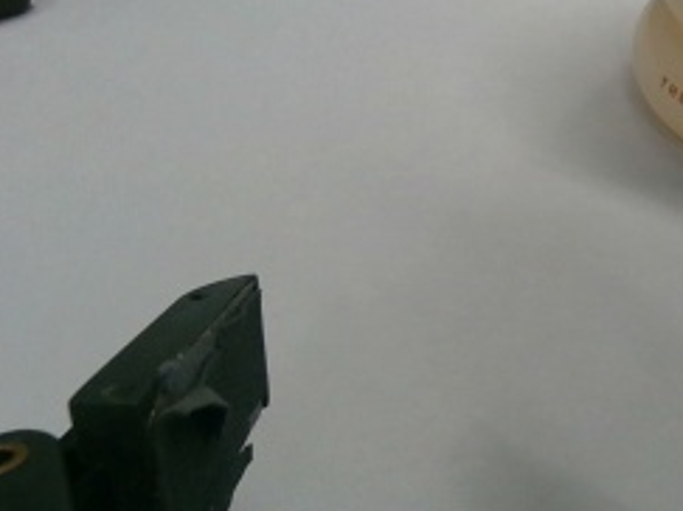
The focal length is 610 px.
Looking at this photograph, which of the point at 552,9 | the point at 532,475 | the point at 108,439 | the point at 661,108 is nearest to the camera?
the point at 108,439

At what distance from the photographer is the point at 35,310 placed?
189 mm

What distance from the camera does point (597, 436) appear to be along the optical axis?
0.137m

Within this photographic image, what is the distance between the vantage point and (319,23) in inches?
10.42

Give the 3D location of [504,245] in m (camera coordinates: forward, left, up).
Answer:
(0.177, -0.049, 0.003)

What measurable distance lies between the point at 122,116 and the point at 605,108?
17.7 cm

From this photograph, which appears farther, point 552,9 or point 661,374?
point 552,9

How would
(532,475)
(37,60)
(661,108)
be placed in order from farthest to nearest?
1. (37,60)
2. (661,108)
3. (532,475)

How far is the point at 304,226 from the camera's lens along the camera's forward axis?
19.4 cm

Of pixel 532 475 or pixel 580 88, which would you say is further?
pixel 580 88

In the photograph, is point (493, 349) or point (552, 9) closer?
point (493, 349)

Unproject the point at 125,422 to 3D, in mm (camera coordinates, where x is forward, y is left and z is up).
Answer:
(67, 22, -17)

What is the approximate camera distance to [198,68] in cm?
25.6

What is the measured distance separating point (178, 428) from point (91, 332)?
11.9 cm

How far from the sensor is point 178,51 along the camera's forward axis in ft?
0.871

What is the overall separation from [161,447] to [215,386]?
13mm

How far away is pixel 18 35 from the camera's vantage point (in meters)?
0.288

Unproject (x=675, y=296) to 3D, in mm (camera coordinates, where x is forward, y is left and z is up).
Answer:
(157, -93, -11)

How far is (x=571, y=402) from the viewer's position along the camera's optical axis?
0.470 feet

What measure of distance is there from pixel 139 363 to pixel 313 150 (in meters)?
0.150

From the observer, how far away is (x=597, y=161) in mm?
193

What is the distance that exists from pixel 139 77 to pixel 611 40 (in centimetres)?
18.7

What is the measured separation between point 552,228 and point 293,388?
0.089 metres
